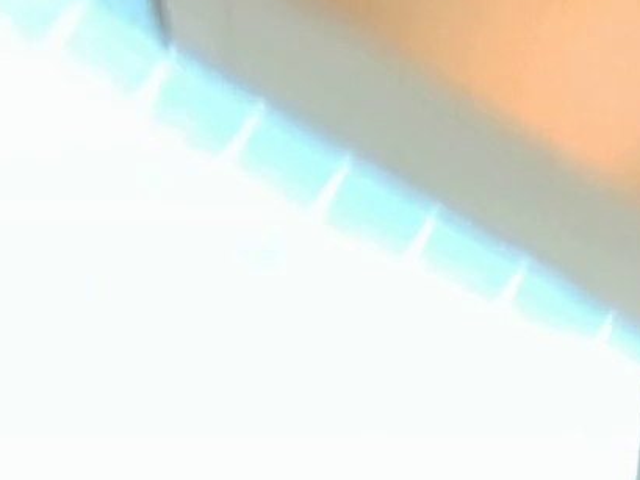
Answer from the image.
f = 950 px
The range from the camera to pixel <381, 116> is 37.7 cm.
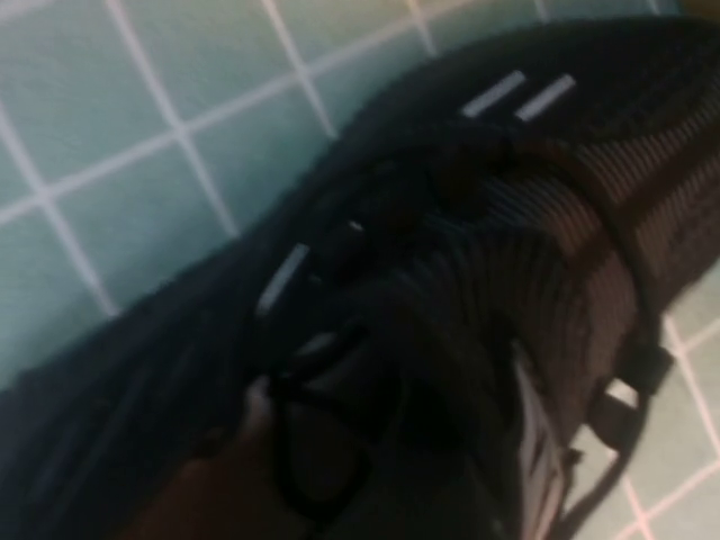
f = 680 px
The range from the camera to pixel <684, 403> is 25.4 cm.
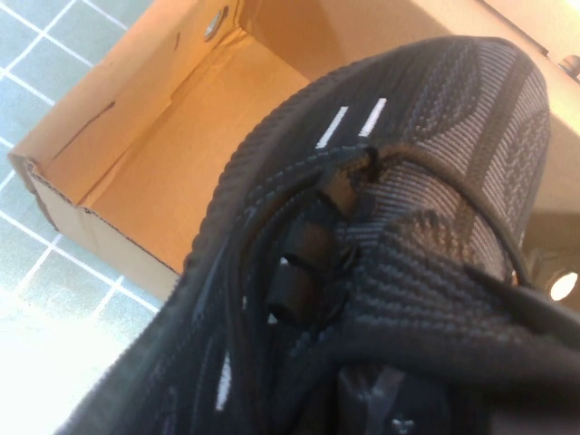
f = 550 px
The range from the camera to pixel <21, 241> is 36.0 cm.
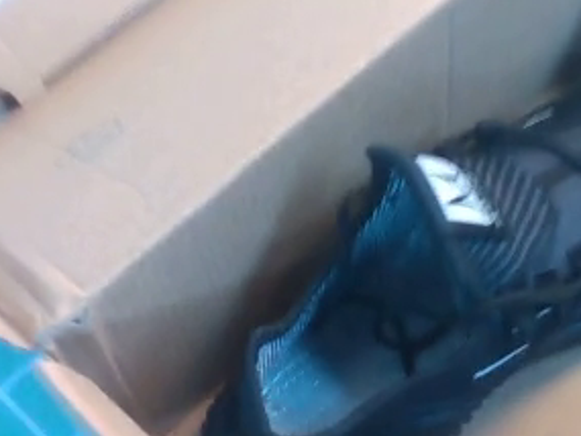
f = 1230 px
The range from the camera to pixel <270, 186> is 43.3 cm.
